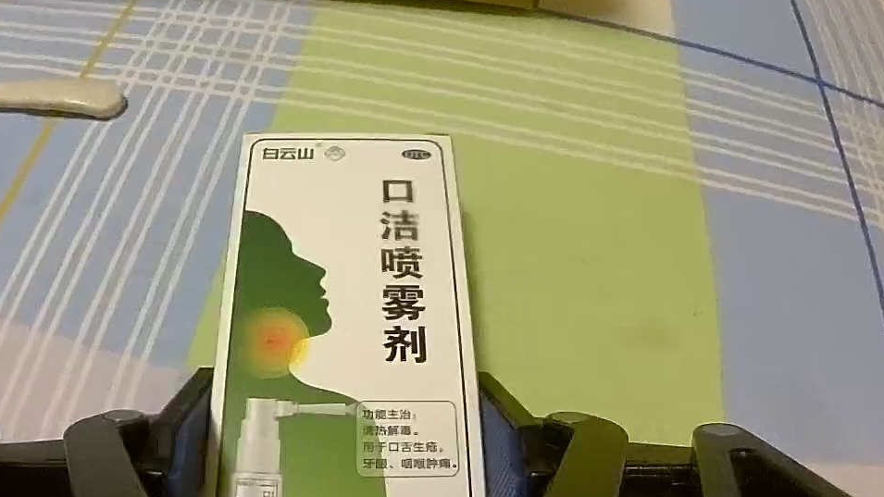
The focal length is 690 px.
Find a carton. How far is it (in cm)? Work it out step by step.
Pixel: (351, 350)
Edge pixels: (216, 356), (472, 356)
Span in pixels = 472 - 216 = 256 px
Actual span: about 4.7 cm
Depth = focal length * actual span / span in pixels = 690 * 4.7 / 256 = 12.7 cm
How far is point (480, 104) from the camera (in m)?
0.229
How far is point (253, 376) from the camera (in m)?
0.123
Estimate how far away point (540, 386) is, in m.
0.171
